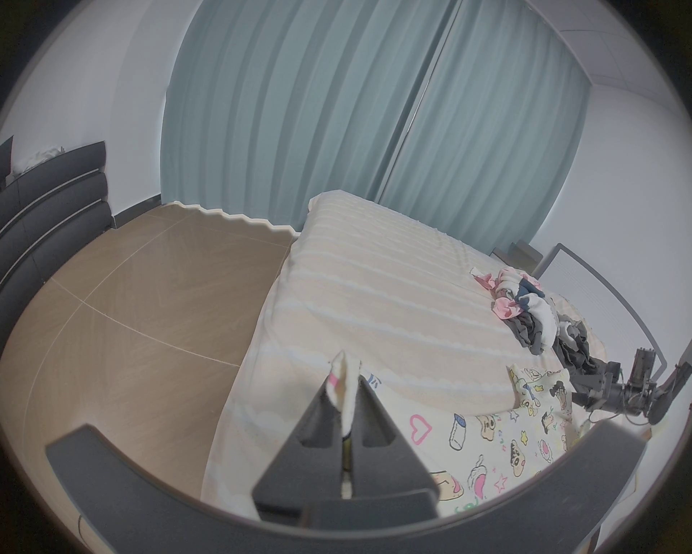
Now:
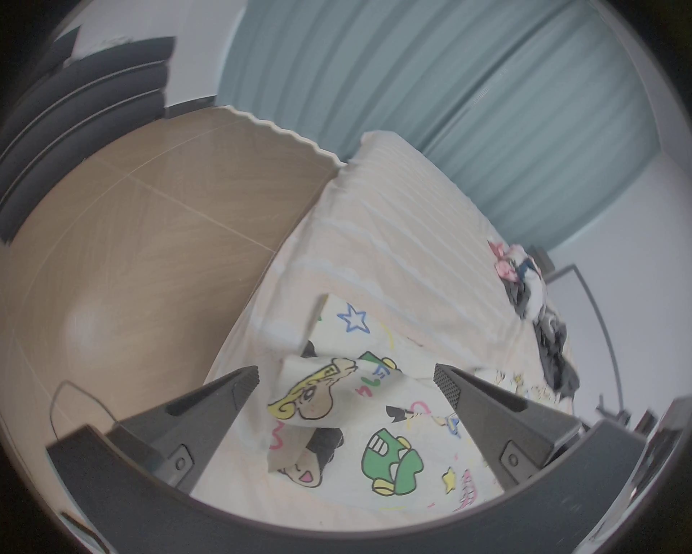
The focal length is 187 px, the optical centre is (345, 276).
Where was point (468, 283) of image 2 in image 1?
[471, 382]
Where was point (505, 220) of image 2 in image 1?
[478, 231]
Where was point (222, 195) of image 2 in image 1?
[177, 311]
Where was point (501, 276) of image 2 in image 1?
[503, 319]
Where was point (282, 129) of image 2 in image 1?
[231, 215]
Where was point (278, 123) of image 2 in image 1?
[226, 209]
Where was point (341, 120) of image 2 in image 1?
[286, 190]
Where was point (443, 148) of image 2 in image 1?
[393, 185]
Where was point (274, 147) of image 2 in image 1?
[225, 237]
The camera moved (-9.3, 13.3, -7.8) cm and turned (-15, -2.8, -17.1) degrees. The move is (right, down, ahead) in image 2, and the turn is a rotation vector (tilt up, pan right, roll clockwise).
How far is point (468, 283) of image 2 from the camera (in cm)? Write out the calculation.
Same point in image 1: (471, 382)
Lens distortion: too large to triangulate
Estimated depth ~ 33.4 cm
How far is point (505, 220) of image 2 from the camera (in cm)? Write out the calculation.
Same point in image 1: (478, 231)
Lens distortion: too large to triangulate
Estimated depth ~ 128.7 cm
